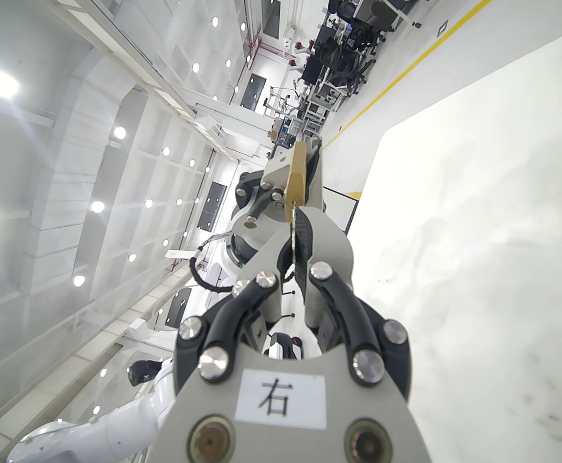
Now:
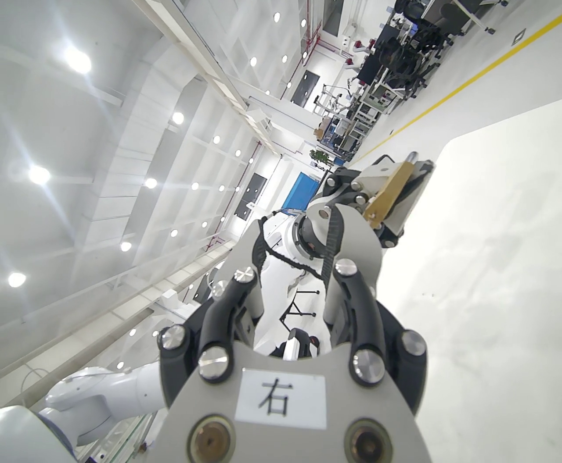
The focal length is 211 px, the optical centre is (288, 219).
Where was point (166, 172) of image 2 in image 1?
[113, 192]
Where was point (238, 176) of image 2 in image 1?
[196, 187]
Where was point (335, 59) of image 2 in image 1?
[279, 61]
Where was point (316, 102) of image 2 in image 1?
[266, 105]
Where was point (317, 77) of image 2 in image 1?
[263, 80]
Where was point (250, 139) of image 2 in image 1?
[203, 147]
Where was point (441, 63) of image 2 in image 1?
[377, 59]
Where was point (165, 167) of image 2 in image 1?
[112, 187]
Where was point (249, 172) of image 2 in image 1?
[207, 182]
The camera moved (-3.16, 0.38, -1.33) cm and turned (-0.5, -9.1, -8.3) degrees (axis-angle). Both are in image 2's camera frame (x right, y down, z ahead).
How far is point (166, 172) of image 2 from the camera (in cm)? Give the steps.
In image 1: (113, 192)
Lens distortion: too large to triangulate
Depth by eye ≈ 444.0 cm
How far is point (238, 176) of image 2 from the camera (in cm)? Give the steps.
In image 1: (196, 187)
Lens distortion: small
With the camera's turn undone = (196, 187) rotated by (0.5, 9.1, 8.3) degrees = (239, 177)
Shift in x = 239 - 238 = 1 px, too small to triangulate
Depth by eye ≈ 696.5 cm
